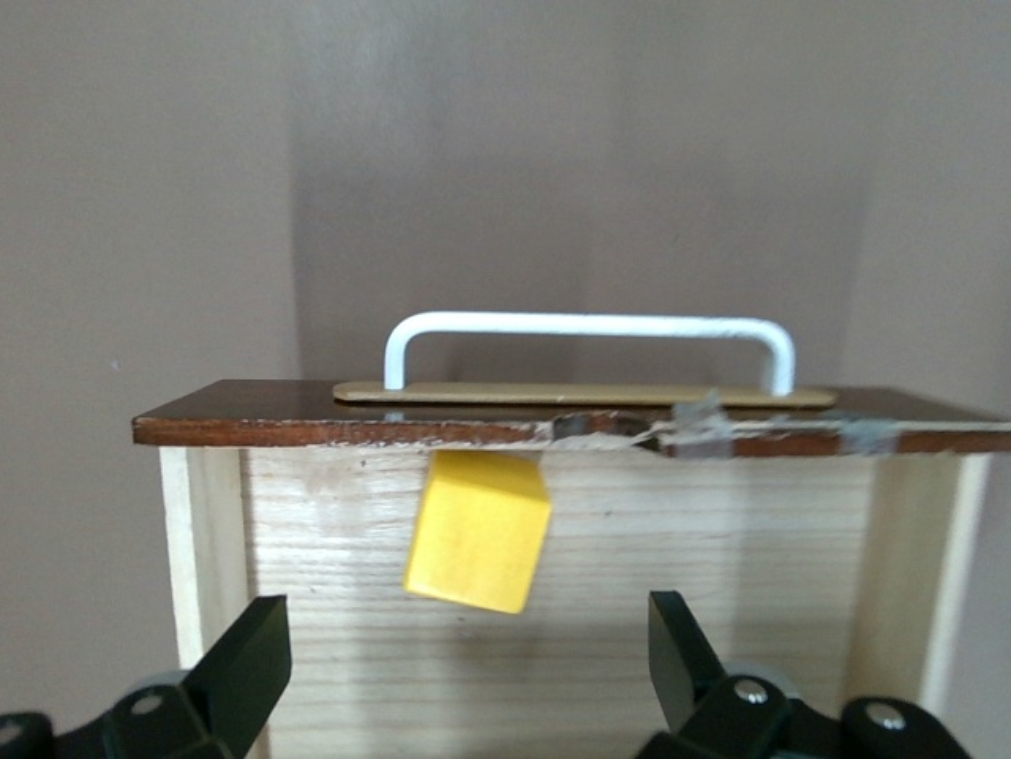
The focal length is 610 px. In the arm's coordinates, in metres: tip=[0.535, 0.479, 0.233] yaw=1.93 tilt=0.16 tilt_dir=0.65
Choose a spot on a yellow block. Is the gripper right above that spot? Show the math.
Yellow block: at (485, 505)
Going straight down, the gripper lands at: (469, 490)
Gap right in the picture: about 0.006 m
Gap up in the picture: about -0.007 m
Picture right, in the arm's axes = (cos(yaw), sin(yaw)) = (cos(1.93), sin(1.93)) = (-0.352, 0.936)
Picture up, in the arm's axes = (-sin(yaw), cos(yaw)) = (-0.936, -0.352)
Move = gap right * picture right + gap up * picture up = 0.006 * (-0.352, 0.936) + (-0.007) * (-0.936, -0.352) = (0.004, 0.008) m
Goal = tip + move = (0.535, 0.479) + (0.004, 0.008) = (0.539, 0.487) m
Length of the move = sqrt(0.004^2 + 0.008^2) = 0.009 m
Lined up (within 0.02 m)? 0.009 < 0.02, so yes
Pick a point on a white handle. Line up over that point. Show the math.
White handle: at (496, 323)
Going straight down, the gripper lands at: (469, 490)
Gap right in the picture: about 0.012 m
Gap up in the picture: about 0.058 m
Picture right, in the arm's axes = (cos(yaw), sin(yaw)) = (cos(1.93), sin(1.93)) = (-0.352, 0.936)
Picture up, in the arm's axes = (-sin(yaw), cos(yaw)) = (-0.936, -0.352)
Move = gap right * picture right + gap up * picture up = 0.012 * (-0.352, 0.936) + 0.058 * (-0.936, -0.352) = (-0.059, -0.009) m
Goal = tip + move = (0.535, 0.479) + (-0.059, -0.009) = (0.476, 0.470) m
Length of the move = sqrt((-0.059)^2 + (-0.009)^2) = 0.060 m
Already lined up (within 0.02 m)? 0.060 >= 0.02, so no
